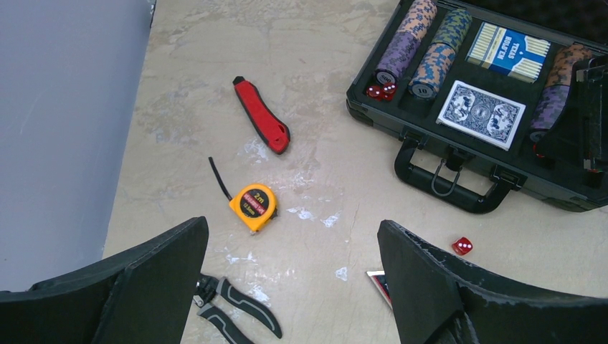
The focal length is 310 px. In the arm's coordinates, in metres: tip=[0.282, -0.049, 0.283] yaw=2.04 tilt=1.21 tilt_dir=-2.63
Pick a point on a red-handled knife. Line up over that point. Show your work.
Red-handled knife: pixel (262, 124)
Spot straight below the gripper: (323, 267)
Offset right in the picture ≈ -0.087 m
Offset up in the picture ≈ 0.201 m
Picture right, in the arm's axes = (cos(yaw), sin(yaw)) = (cos(2.04), sin(2.04)) = (-0.452, 0.892)
Picture up, in the arm's axes = (-sin(yaw), cos(yaw)) = (-0.892, -0.452)
Move = offset right × picture right + offset up × picture up = -0.087 × (-0.452, 0.892) + 0.201 × (-0.892, -0.452) = (-0.140, -0.168) m
Target = tip + move = (0.282, -0.049) + (-0.140, -0.168) = (0.142, -0.217) m
Length of the move = √((-0.140)² + (-0.168)²) = 0.219 m
Already lined up (within 0.02 m)? 0.219 ≥ 0.02, so no
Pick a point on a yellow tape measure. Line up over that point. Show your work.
Yellow tape measure: pixel (252, 206)
Spot straight below the gripper: (323, 267)
Offset right in the picture ≈ -0.094 m
Offset up in the picture ≈ 0.078 m
Picture right, in the arm's axes = (cos(yaw), sin(yaw)) = (cos(2.04), sin(2.04)) = (-0.452, 0.892)
Picture up, in the arm's axes = (-sin(yaw), cos(yaw)) = (-0.892, -0.452)
Move = offset right × picture right + offset up × picture up = -0.094 × (-0.452, 0.892) + 0.078 × (-0.892, -0.452) = (-0.027, -0.119) m
Target = tip + move = (0.282, -0.049) + (-0.027, -0.119) = (0.255, -0.168) m
Length of the move = √((-0.027)² + (-0.119)²) = 0.122 m
Already lined up (within 0.02 m)? 0.122 ≥ 0.02, so no
